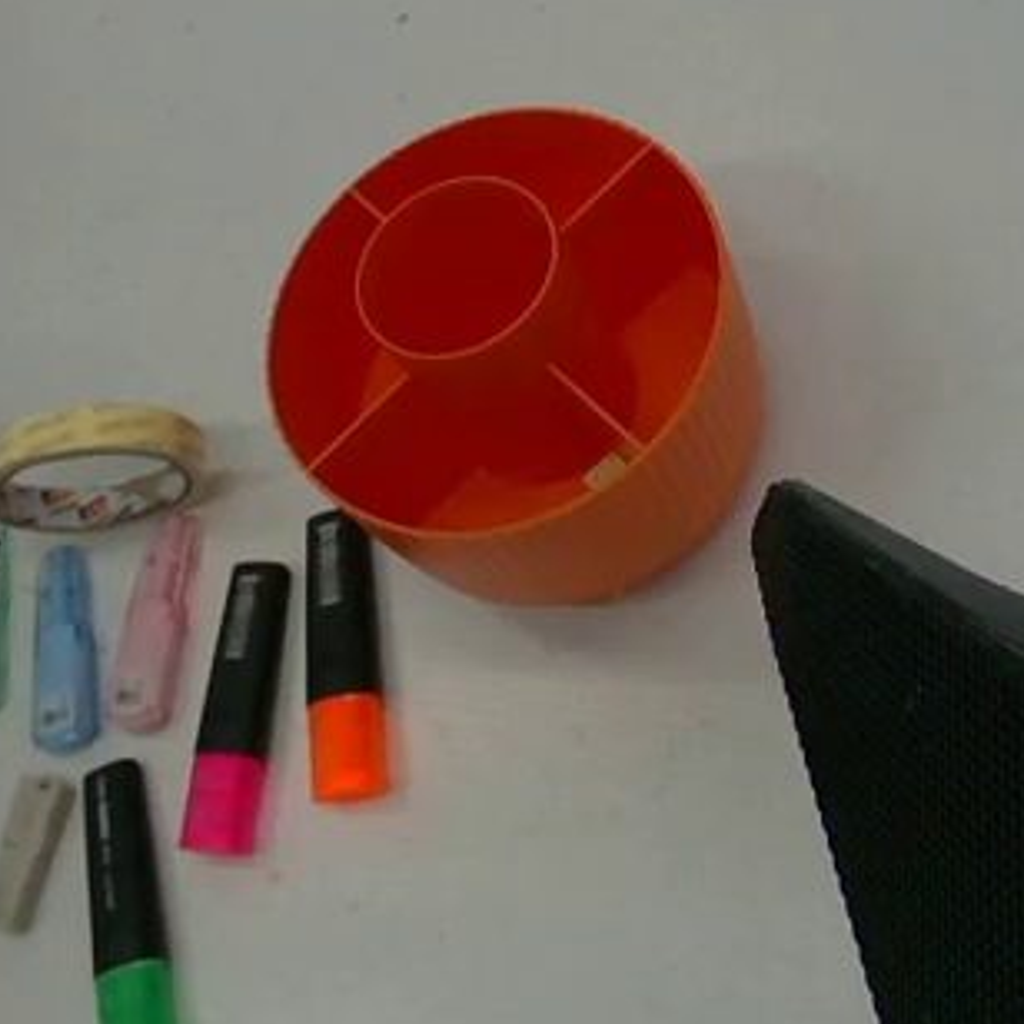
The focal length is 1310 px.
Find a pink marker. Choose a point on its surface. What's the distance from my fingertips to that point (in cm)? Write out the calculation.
Where the fingertips would meet: pixel (373, 484), depth: about 14.9 cm
Pink marker: pixel (154, 623), depth: about 50.8 cm
Ahead = object depth - fingertip depth = 50.8 - 14.9 = 35.9 cm
Right of the fingertips: about -8.8 cm
Down from the fingertips: about 9.7 cm
Distance = sqrt(ahead^2 + right^2 + down^2) = sqrt(35.9^2 + (-8.8)^2 + 9.7^2) = 38.2 cm
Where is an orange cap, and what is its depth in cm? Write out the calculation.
Position in the image: (347, 723)
Edges: (345, 697), (351, 799)
Apparent size = sqrt((351 - 345)^2 + (799 - 697)^2) = 102 px
True size: about 3.4 cm
Depth = focal length * true size / apparent size = 1310 * 3.4 / 102 = 43.7 cm
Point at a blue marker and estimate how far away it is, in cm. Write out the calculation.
Position in the image: (68, 663)
Edges: (66, 546), (66, 753)
Apparent size = 753 - 546 = 207 px
True size: about 8.5 cm
Depth = focal length * true size / apparent size = 1310 * 8.5 / 207 = 53.8 cm
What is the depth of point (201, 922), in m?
0.453
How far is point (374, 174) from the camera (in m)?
0.445
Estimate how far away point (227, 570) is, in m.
0.516
